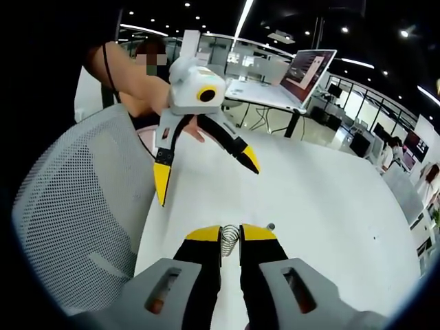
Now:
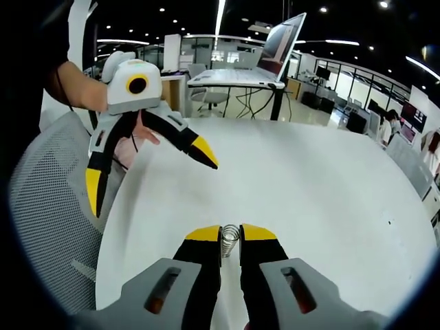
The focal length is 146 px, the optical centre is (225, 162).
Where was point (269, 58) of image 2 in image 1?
[295, 82]
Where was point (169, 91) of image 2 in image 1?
hidden
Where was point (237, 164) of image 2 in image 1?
[261, 175]
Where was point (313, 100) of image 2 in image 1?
[321, 115]
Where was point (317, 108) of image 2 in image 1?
[324, 124]
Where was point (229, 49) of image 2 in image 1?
[246, 52]
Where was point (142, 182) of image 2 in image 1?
[181, 181]
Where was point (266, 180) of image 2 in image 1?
[283, 191]
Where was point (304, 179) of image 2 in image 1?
[311, 194]
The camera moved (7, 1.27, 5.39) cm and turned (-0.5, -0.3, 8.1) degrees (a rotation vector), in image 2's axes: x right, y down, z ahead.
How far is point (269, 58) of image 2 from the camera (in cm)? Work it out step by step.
In image 1: (295, 82)
Lens distortion: too large to triangulate
Depth by eye ≈ 40.4 cm
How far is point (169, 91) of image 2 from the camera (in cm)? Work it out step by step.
In image 1: hidden, so can't triangulate
Depth by eye ≈ 157.8 cm
